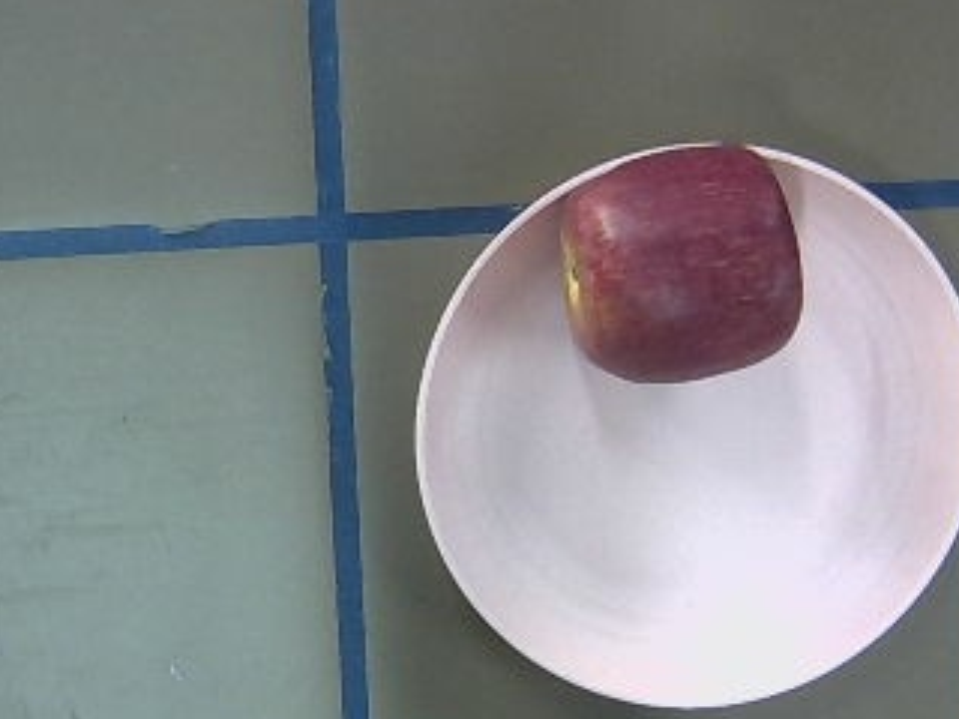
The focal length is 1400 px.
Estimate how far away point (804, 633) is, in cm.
50.6
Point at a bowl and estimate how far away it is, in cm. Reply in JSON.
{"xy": [690, 546], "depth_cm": 51.6}
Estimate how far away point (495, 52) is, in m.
0.490
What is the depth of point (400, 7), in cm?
48.6
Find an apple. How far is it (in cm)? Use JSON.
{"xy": [678, 241], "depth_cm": 42.5}
